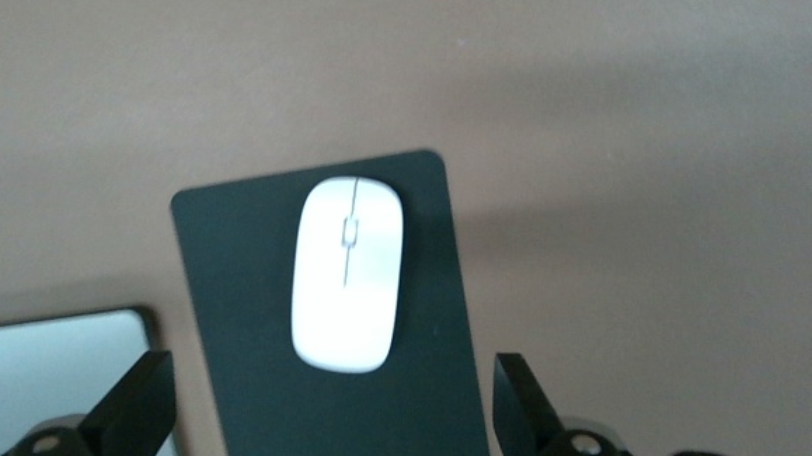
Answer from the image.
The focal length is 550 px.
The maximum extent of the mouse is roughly 11.3 centimetres.
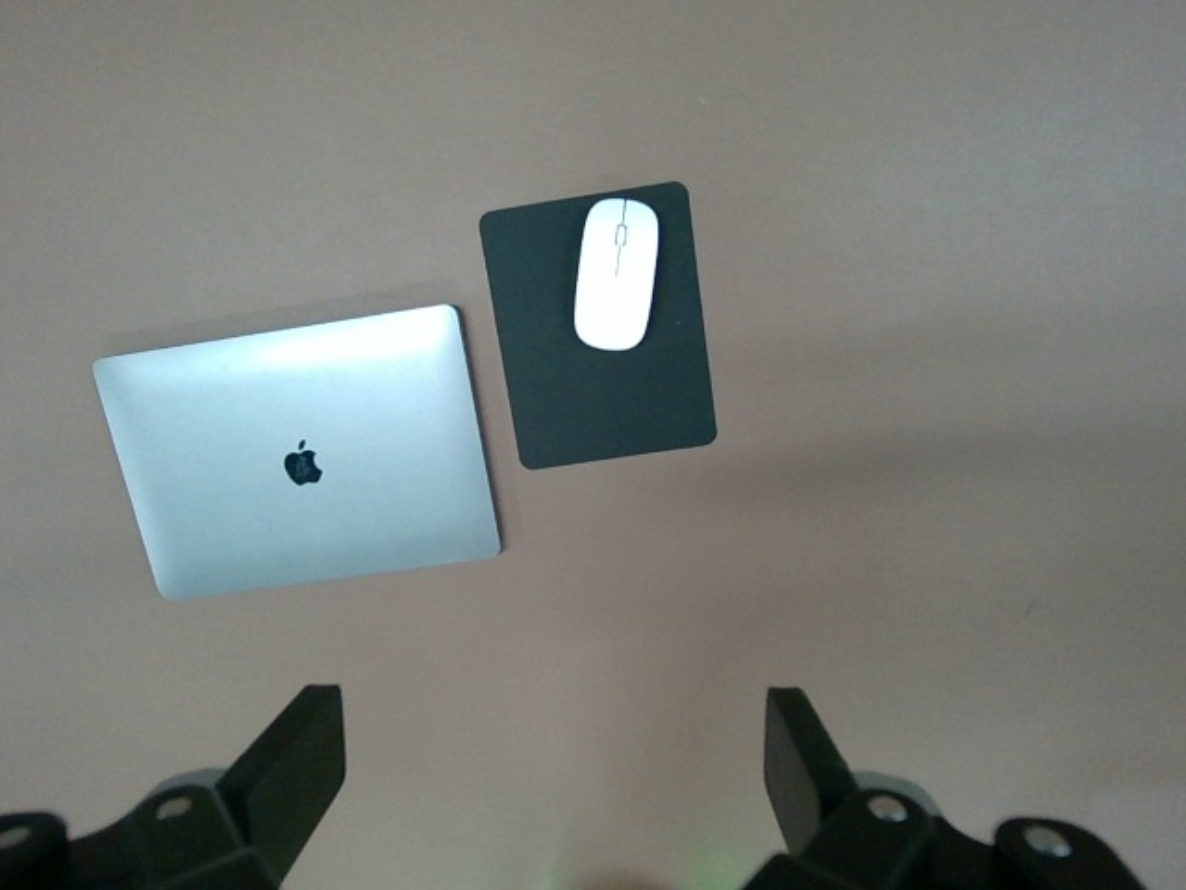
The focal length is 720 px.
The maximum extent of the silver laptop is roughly 30.5 centimetres.
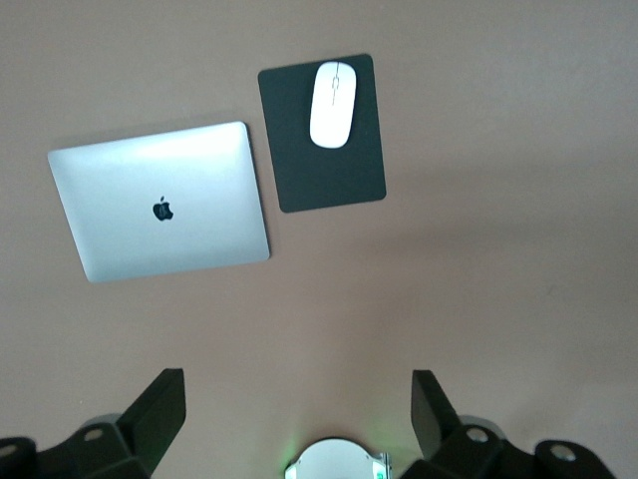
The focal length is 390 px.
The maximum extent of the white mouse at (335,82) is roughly 11.6 centimetres.
